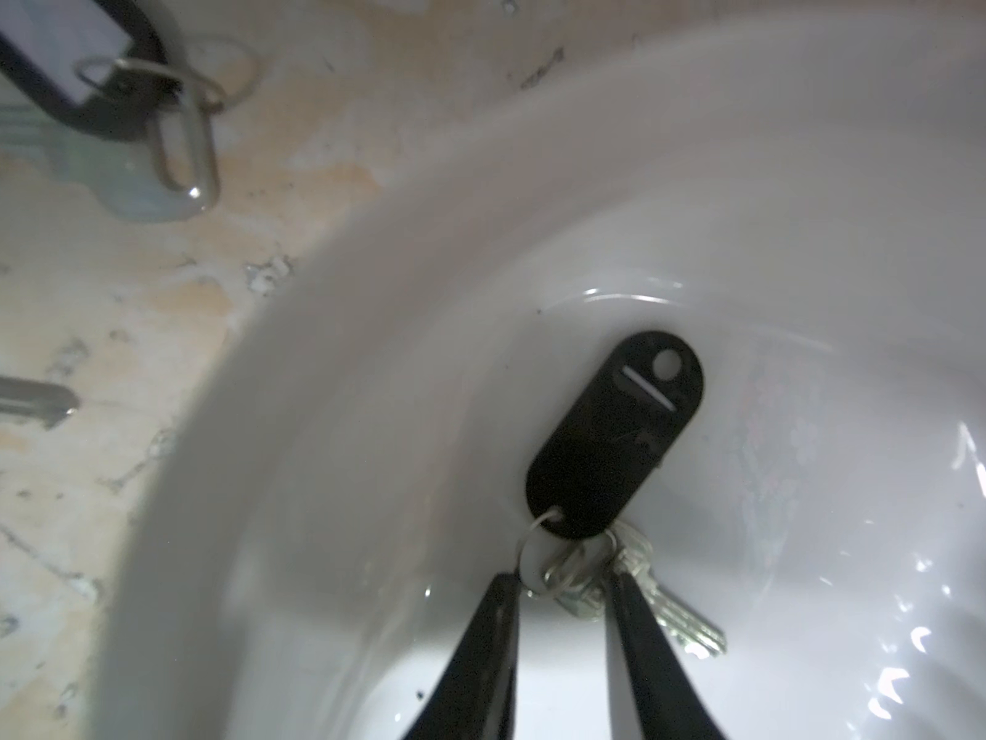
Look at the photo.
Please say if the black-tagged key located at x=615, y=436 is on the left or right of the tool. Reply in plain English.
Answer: To reach the black-tagged key located at x=615, y=436, the hand has to go right.
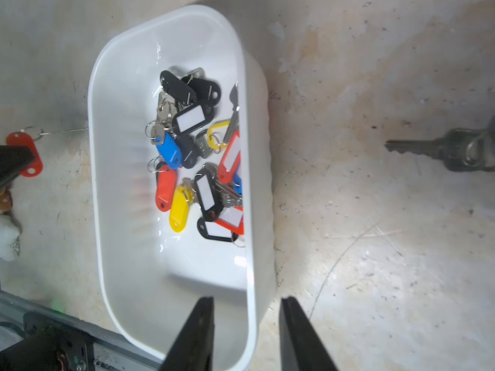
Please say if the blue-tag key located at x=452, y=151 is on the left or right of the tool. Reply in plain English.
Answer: To reach the blue-tag key located at x=452, y=151, the hand has to go right.
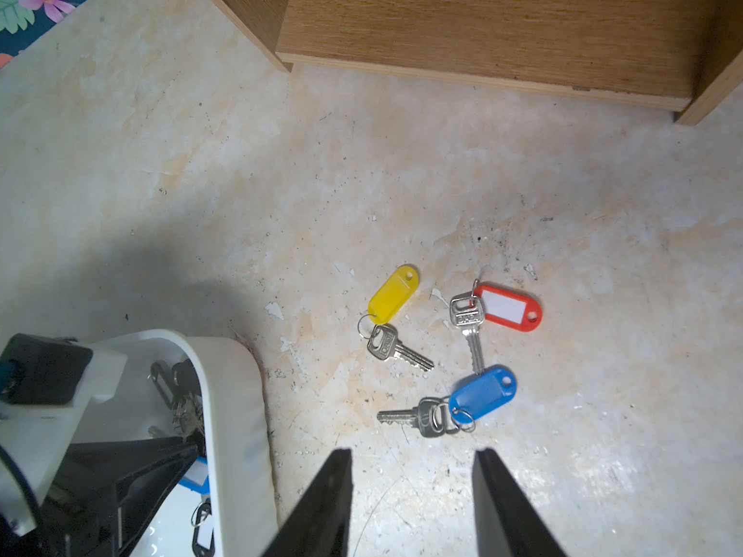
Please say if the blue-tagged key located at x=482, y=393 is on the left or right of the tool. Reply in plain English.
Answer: To reach the blue-tagged key located at x=482, y=393, the hand has to go right.
